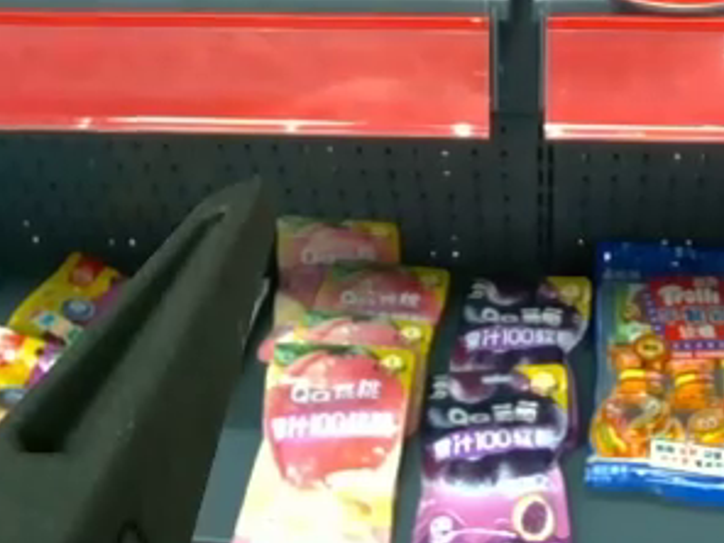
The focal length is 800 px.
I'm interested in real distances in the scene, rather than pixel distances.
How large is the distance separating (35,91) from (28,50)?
0.01 m

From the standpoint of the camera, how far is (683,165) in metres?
0.62

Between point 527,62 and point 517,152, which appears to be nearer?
point 527,62

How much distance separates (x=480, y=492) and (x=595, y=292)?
0.20 m

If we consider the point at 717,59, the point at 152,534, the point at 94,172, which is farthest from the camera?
the point at 94,172

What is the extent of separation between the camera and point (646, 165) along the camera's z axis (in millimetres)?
626

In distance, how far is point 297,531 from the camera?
57.9cm

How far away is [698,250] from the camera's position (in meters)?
0.66

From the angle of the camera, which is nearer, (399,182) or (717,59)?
(717,59)

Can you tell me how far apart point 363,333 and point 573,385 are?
0.17 metres

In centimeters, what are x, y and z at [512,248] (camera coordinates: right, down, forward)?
(13.9, -2.1, 72.0)

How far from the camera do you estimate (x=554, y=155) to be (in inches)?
25.12

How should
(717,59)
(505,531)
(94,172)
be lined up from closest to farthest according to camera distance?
1. (717,59)
2. (505,531)
3. (94,172)

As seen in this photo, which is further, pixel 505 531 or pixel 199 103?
pixel 505 531

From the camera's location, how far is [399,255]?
74.4 cm

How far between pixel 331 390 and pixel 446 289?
146mm

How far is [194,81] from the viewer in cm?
28.3

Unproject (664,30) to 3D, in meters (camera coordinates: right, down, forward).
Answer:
(0.093, -0.074, 0.231)

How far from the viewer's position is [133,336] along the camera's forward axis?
100 millimetres

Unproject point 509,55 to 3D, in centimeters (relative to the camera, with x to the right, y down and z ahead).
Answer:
(4.9, -7.2, 25.9)

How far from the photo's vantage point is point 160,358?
0.10 metres

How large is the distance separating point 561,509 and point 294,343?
0.25 meters

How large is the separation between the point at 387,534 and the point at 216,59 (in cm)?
38.9
